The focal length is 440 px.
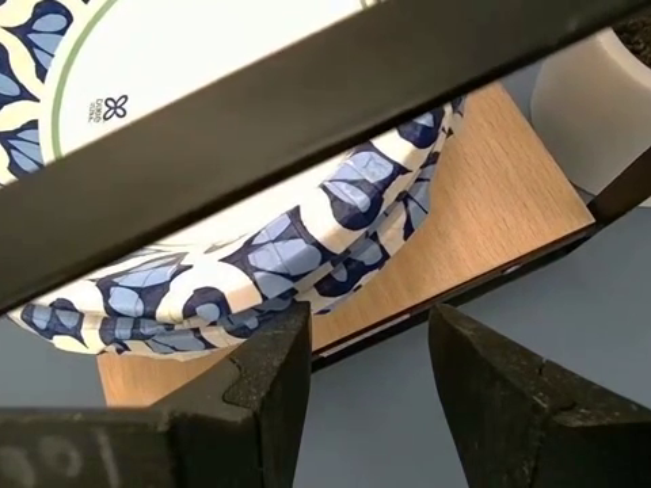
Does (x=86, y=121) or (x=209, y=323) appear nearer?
(x=209, y=323)

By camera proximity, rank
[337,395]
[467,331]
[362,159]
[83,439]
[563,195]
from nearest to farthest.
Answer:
[83,439] < [467,331] < [362,159] < [563,195] < [337,395]

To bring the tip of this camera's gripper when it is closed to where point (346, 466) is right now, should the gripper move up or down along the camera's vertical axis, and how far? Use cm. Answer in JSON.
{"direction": "down", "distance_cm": 8.0}

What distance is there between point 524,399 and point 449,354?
2.7 centimetres

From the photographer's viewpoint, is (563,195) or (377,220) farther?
(563,195)

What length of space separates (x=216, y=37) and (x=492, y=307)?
0.543 ft

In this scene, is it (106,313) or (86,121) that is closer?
(106,313)

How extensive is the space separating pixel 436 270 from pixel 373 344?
60 millimetres

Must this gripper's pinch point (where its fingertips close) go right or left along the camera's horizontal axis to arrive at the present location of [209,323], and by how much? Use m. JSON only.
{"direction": "left", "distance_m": 0.041}

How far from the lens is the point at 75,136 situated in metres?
0.172

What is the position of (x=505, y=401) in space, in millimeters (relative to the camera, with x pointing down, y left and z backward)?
(24, -27, -66)

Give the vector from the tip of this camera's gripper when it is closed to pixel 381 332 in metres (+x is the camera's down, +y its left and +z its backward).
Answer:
(0.021, -0.014, -0.092)

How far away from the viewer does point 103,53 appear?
0.175 metres

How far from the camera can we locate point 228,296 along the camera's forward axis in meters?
0.107

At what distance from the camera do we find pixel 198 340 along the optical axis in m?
0.121

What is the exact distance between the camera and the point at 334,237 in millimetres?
107

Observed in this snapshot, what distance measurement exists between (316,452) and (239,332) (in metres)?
0.110

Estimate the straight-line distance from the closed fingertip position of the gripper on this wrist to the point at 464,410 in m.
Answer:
0.033

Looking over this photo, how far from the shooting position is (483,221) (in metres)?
0.168

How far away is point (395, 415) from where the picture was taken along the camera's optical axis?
19.8 cm

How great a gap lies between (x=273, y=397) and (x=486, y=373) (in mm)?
35

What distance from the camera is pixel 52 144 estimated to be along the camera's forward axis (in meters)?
0.171

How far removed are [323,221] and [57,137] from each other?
0.416 ft

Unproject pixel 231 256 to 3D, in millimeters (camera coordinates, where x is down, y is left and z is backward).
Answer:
(3, 24, -111)

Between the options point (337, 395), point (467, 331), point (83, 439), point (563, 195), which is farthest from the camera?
point (337, 395)

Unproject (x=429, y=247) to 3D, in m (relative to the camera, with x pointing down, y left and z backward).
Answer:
(0.001, -0.040, -0.170)

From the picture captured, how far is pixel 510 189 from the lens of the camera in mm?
170
